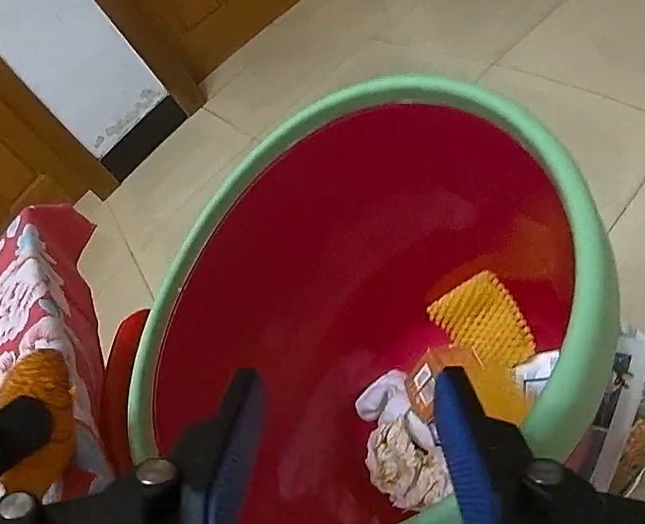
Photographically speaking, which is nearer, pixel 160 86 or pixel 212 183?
pixel 212 183

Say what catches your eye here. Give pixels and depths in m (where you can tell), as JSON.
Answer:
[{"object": "yellow foam sleeve", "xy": [479, 321], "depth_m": 0.382}, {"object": "orange bag", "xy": [38, 380], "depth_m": 0.152}, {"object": "small orange box", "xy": [429, 376]}, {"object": "bin", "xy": [589, 253], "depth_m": 0.147}]

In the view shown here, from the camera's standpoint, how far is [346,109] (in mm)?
268

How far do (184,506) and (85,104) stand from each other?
1.75 meters

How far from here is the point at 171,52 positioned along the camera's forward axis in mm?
1610

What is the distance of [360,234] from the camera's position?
13.45 inches

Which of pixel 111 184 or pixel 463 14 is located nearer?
pixel 463 14

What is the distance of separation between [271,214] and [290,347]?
0.336 feet

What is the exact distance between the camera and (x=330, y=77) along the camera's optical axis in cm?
142.3

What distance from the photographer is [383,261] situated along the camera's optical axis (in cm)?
36.3

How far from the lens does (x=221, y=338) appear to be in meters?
0.31

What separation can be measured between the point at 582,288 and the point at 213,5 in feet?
6.66

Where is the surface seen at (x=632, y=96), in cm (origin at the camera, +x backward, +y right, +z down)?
(-83.0, 64.2, -34.5)

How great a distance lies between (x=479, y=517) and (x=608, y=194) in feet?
2.73

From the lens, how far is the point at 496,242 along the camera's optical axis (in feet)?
1.06

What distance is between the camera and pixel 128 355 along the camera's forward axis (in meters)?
0.33

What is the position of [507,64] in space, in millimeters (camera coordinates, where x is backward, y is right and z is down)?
(-1078, 452, -489)

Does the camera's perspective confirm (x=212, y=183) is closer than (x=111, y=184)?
Yes
